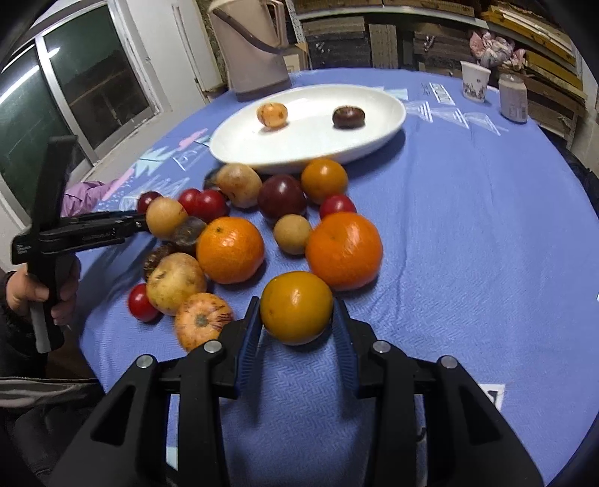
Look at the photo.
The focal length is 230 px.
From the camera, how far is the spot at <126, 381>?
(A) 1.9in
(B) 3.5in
(A)
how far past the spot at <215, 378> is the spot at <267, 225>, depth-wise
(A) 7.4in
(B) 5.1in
(B)
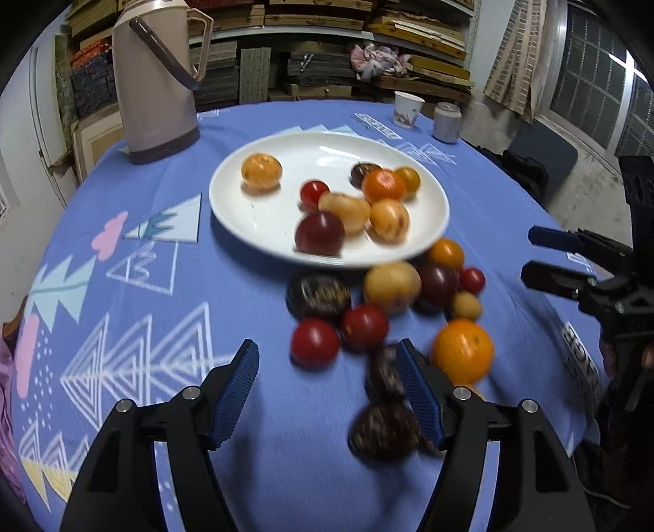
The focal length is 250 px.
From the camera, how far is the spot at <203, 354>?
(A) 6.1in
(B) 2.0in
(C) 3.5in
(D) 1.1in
(A)
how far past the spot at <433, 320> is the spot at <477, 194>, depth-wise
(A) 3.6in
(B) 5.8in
(B)
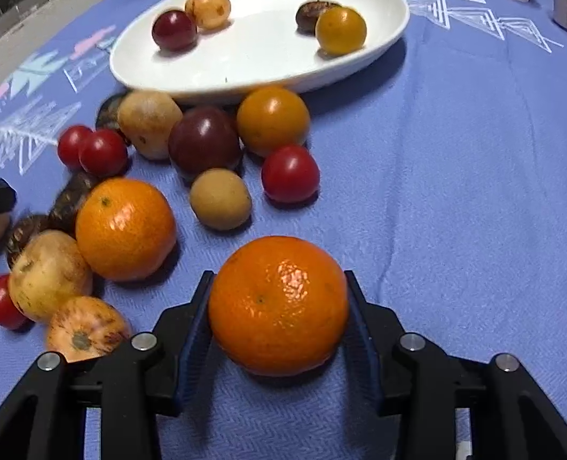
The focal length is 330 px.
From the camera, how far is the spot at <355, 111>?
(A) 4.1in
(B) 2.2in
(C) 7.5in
(C)
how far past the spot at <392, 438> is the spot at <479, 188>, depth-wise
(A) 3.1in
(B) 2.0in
(B)
